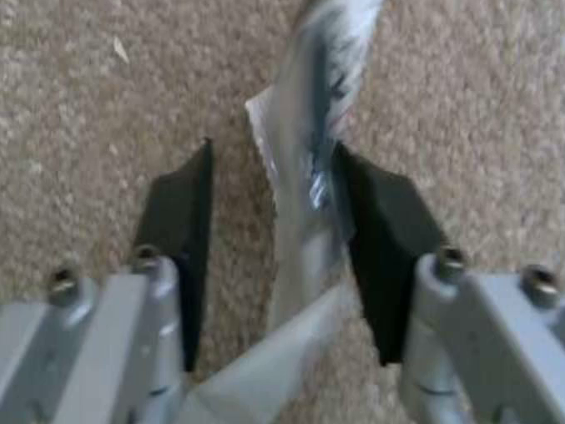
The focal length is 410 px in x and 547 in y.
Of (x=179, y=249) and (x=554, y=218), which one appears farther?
(x=554, y=218)

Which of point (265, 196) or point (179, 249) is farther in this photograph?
point (265, 196)

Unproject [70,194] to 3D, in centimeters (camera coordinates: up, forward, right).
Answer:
(0.4, 12.4, -6.9)

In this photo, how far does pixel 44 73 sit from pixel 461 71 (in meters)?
0.148

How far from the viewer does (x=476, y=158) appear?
0.506 ft

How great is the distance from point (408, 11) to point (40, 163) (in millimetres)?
136

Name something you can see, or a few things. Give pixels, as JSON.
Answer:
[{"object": "white wrapper", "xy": [323, 120]}]

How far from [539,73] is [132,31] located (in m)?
0.151

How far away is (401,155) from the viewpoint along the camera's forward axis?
14.9 cm

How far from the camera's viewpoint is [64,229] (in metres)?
0.124

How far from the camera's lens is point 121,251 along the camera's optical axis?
0.127 m

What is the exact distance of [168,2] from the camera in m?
0.136

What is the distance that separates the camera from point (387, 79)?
15.0cm

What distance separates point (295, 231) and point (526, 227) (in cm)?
9.2

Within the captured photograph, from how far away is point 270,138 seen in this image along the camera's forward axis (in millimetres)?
124

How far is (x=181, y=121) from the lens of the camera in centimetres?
13.5

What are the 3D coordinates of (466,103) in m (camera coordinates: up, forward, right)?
(0.030, 0.155, 0.067)
